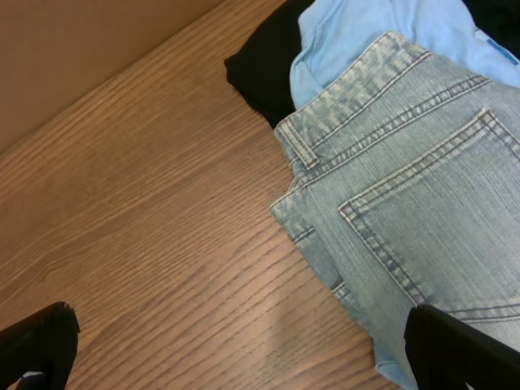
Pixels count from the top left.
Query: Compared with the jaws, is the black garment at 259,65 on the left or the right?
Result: right
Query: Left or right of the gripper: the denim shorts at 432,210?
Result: right
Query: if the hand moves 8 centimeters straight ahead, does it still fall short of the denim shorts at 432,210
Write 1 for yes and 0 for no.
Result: 1
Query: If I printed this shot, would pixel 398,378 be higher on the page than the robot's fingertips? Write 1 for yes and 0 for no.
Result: 0
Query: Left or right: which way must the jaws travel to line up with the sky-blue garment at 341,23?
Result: right
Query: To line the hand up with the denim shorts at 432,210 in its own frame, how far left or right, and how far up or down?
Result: 13.9 centimeters right / 4.6 centimeters down
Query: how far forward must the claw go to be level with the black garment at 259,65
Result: 29.1 centimeters
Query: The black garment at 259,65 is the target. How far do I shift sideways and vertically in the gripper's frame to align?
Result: 1.6 centimeters right / 4.3 centimeters up
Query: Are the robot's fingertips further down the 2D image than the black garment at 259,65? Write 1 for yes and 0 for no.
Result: 1
